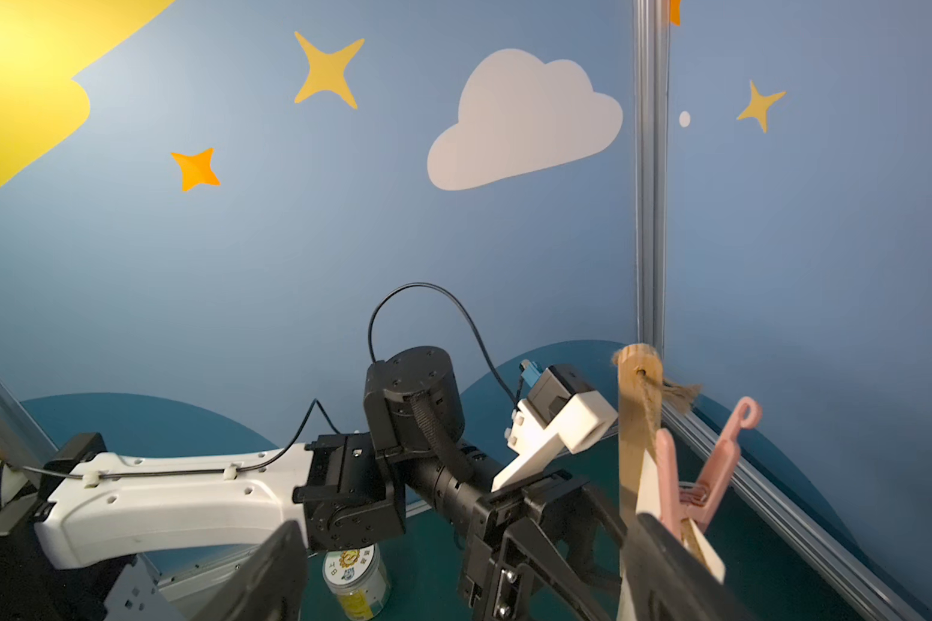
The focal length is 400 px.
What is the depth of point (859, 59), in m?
0.360
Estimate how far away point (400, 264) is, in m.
0.603
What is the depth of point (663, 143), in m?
0.603
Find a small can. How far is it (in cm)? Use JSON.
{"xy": [354, 568], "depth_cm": 58.3}
